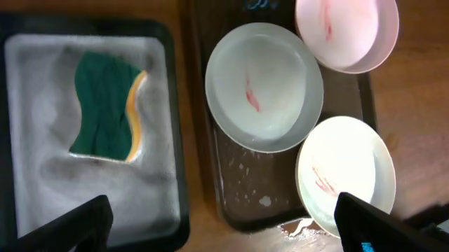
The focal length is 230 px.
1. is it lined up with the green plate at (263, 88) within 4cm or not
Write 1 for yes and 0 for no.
0
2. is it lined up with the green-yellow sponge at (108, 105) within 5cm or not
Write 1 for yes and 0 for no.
0
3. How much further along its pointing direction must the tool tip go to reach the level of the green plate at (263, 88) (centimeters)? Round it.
Estimated 26cm.
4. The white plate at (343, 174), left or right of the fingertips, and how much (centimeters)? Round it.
About 19cm right.
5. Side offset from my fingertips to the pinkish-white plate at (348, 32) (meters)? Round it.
0.22m right to line up with the pinkish-white plate at (348, 32).
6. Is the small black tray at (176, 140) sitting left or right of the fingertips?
It's left for the small black tray at (176, 140).
